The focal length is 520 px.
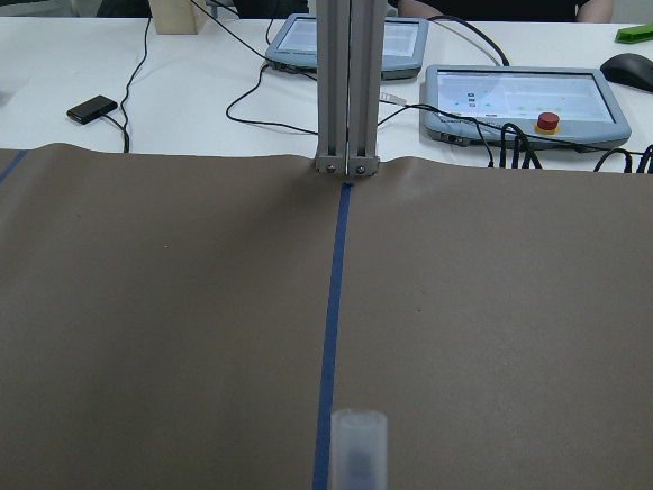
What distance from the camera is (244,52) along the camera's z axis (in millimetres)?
1062

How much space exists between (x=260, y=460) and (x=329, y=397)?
0.223 feet

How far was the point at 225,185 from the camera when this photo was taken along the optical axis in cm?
57.4

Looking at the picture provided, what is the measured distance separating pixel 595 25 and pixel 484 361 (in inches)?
39.98

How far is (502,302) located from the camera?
0.45m

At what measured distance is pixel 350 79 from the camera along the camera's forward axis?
1.659 feet

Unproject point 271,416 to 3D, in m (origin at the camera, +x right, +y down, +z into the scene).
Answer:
(-0.041, 0.126, 0.380)

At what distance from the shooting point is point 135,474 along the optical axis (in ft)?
1.15

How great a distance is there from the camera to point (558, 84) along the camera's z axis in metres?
0.88

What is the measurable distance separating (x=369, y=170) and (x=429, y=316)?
0.20 metres

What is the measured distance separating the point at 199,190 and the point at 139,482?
12.40 inches

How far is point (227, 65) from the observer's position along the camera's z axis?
40.30 inches

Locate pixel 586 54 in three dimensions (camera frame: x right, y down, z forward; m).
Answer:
(0.509, -0.374, 1.027)

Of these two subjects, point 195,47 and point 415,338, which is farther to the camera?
point 195,47

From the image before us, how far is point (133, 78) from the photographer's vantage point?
0.99m

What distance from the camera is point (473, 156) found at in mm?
787

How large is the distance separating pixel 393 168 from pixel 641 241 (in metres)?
0.26

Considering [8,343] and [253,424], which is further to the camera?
[8,343]

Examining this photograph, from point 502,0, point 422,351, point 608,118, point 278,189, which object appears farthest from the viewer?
point 502,0

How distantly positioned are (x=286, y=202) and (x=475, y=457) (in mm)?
309

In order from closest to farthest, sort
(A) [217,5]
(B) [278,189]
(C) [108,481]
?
(C) [108,481] → (B) [278,189] → (A) [217,5]

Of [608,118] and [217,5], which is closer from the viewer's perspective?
[608,118]

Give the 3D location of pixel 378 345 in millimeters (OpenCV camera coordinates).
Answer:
(42, 82, 423)
